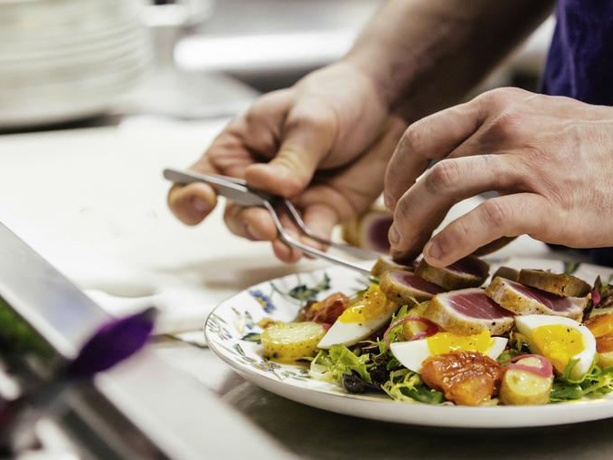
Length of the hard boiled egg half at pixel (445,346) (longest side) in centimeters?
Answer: 5.5 cm
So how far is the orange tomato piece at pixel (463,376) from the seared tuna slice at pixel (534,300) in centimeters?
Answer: 7.8 cm
